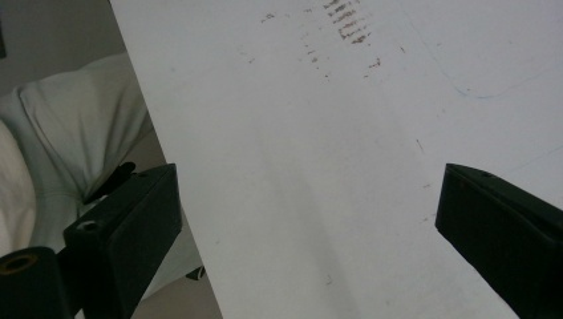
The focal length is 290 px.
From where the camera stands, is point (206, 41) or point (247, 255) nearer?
point (247, 255)

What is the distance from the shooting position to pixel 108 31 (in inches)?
43.04

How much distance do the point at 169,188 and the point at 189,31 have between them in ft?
0.94

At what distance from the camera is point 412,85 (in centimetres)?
29.6

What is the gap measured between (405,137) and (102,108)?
43.9 cm

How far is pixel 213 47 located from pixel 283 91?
0.09m

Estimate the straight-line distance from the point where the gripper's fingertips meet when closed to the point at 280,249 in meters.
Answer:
0.17

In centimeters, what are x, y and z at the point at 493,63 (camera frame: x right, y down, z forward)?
(22.2, -10.1, 29.8)

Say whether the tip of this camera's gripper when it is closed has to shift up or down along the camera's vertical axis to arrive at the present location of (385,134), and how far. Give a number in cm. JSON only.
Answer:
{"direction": "up", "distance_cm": 3.3}

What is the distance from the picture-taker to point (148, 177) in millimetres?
86

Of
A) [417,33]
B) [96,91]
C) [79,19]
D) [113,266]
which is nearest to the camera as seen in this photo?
[113,266]

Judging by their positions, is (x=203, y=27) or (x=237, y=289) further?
(x=203, y=27)

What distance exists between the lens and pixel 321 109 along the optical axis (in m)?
0.29

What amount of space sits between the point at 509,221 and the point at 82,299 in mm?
100

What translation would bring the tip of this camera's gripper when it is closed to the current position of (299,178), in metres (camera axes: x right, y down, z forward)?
(0.010, 0.010, 0.168)

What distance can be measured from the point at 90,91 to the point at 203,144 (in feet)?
0.93

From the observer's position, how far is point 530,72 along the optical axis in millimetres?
294

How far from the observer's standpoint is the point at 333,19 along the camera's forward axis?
0.32m

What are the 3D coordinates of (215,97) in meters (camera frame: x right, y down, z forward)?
(-0.068, -0.066, 0.303)

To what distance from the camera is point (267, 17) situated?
1.054 ft

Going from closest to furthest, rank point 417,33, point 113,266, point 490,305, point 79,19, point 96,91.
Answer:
point 113,266 < point 490,305 < point 417,33 < point 96,91 < point 79,19

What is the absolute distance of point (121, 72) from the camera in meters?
0.47

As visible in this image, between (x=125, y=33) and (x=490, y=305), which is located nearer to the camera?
(x=490, y=305)

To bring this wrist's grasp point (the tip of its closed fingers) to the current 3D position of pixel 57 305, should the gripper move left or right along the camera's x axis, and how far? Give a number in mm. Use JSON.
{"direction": "left", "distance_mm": 47}

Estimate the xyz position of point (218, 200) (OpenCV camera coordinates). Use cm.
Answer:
(-6.0, 3.9, 27.9)

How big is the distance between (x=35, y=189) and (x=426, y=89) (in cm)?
53.6

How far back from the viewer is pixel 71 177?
1.462 feet
